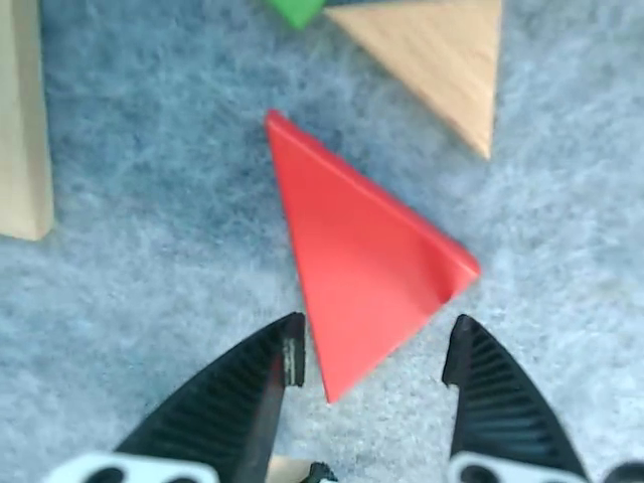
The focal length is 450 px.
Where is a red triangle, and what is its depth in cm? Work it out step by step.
Pixel: (376, 269)
Opposite edges: (296, 257), (433, 226)
Apparent size = √((433 − 296)² + (257 − 226)²) = 140 px
True size ≈ 3.7 cm
Distance = focal length × true size ÷ apparent size = 450 × 3.7 ÷ 140 = 11.9 cm
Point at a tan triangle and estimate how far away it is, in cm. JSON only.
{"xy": [439, 45], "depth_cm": 9.2}
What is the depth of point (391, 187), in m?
0.119
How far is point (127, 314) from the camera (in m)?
0.146
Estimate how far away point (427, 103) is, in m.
0.099
